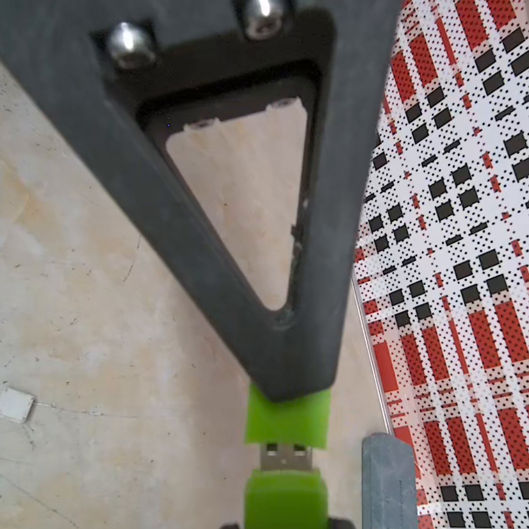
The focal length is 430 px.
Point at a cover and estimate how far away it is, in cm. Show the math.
Position in the image: (289, 421)
Edge pixels: (247, 414), (328, 420)
Span in the image = sqrt((328 - 247)**2 + (420 - 414)**2) = 81 px
Real span ~ 1.8 cm
Depth = focal length * real span / span in the image = 430 * 1.8 / 81 = 9.6 cm
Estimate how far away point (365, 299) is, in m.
0.655
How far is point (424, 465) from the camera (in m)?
0.592
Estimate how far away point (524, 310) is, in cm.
50.7
